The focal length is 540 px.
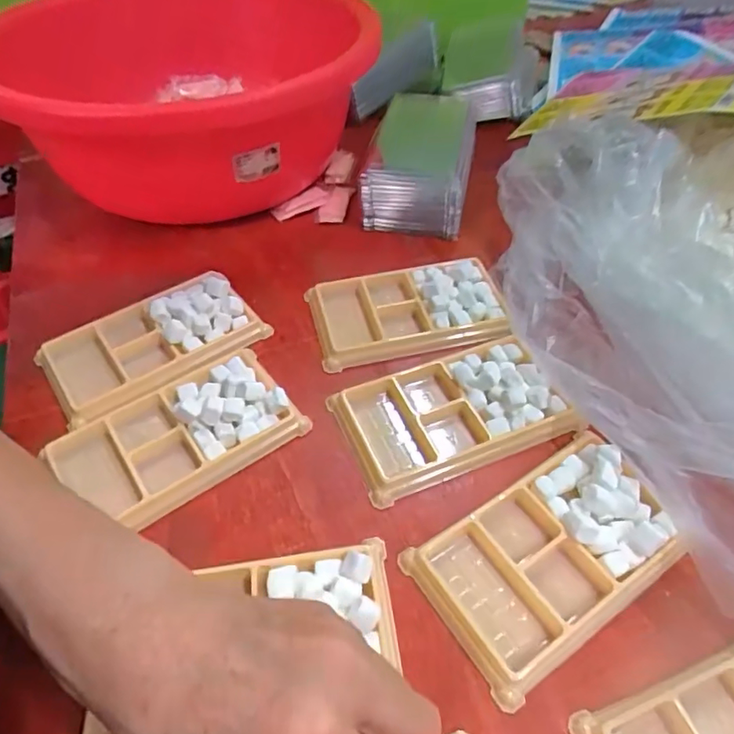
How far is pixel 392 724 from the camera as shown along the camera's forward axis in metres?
0.175

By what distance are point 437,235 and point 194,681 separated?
1.137 ft

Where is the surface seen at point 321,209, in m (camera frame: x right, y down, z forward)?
(-0.038, -0.131, 0.452)

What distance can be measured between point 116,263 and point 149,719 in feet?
1.168

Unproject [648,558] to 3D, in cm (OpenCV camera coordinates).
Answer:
(13.4, 9.1, 25.8)

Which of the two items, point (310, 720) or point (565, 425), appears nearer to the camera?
point (310, 720)

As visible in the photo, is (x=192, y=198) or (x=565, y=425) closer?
(x=565, y=425)

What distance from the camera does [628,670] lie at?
0.239m

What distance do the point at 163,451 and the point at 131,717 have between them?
0.165 m

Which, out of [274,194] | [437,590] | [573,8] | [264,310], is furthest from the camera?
[573,8]

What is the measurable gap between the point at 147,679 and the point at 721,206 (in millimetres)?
444

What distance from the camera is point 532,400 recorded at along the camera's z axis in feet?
1.046

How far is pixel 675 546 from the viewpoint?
0.265 meters

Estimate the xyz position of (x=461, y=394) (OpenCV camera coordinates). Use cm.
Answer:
(5.7, 1.7, 32.5)

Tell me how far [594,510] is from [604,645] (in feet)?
0.198

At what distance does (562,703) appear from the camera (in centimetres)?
23.3

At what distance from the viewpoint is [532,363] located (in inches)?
13.21

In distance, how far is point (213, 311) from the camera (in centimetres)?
36.8

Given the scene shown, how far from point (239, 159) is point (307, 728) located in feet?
1.137

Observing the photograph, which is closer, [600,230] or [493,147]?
[600,230]

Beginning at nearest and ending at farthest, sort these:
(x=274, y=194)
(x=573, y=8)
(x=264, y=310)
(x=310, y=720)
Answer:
1. (x=310, y=720)
2. (x=264, y=310)
3. (x=274, y=194)
4. (x=573, y=8)

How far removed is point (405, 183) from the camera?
1.332 feet

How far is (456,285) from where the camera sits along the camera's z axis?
1.258 feet
